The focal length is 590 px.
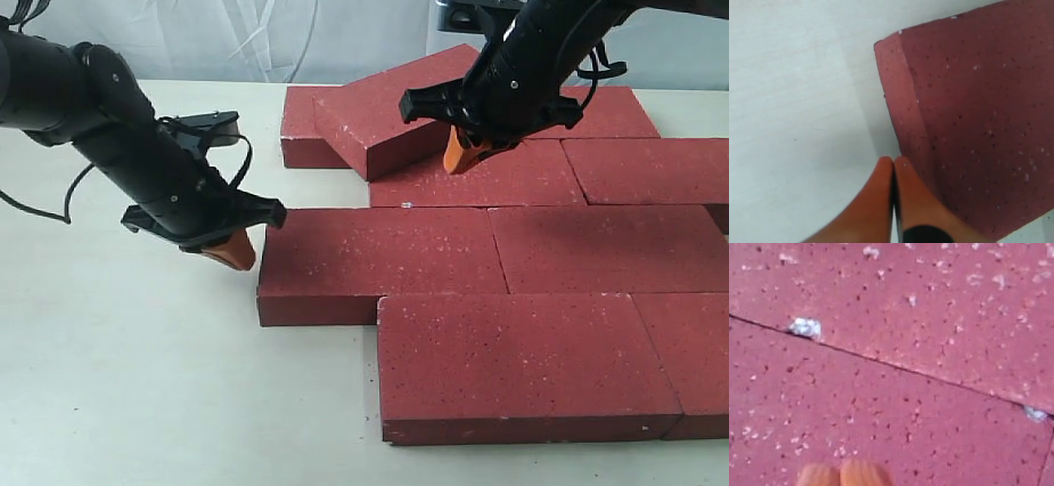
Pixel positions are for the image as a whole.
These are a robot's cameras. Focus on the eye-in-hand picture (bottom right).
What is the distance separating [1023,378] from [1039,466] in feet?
0.093

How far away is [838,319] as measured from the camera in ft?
0.668

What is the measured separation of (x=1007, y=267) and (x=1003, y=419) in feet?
0.161

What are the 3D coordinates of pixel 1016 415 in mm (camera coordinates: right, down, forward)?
(40, 16, 198)

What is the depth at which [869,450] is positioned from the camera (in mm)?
205

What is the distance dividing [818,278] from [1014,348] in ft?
0.228

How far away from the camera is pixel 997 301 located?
19.6 cm

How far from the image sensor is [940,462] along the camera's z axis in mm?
202

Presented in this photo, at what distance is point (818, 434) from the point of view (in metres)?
0.207

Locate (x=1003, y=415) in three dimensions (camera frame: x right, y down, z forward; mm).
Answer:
(36, 16, 198)

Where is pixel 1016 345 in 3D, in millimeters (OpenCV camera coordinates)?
(40, -6, 196)

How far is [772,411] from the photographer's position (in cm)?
20.8

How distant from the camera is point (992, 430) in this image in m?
0.199

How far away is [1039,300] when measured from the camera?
19.4cm

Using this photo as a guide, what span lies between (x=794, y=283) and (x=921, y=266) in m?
0.044

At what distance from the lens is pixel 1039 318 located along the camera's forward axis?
0.639 ft

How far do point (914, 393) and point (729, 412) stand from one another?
0.218ft
